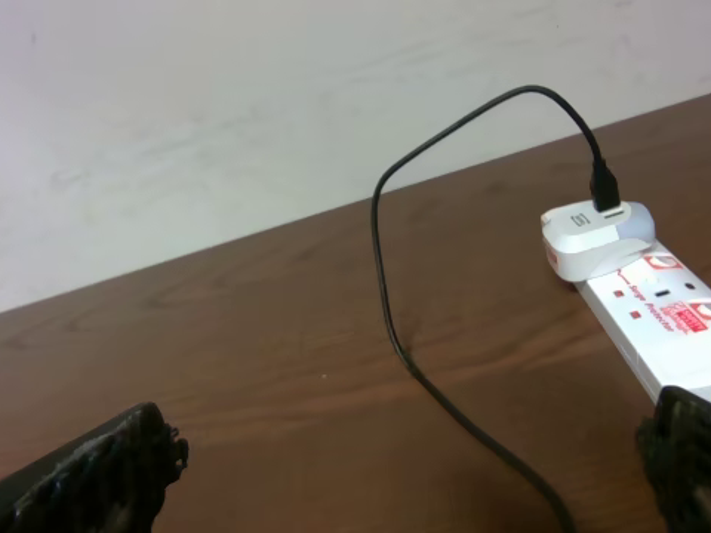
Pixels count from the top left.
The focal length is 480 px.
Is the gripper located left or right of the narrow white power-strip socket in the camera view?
left

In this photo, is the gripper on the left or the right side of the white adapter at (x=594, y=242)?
left

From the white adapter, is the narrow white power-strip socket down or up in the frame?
down

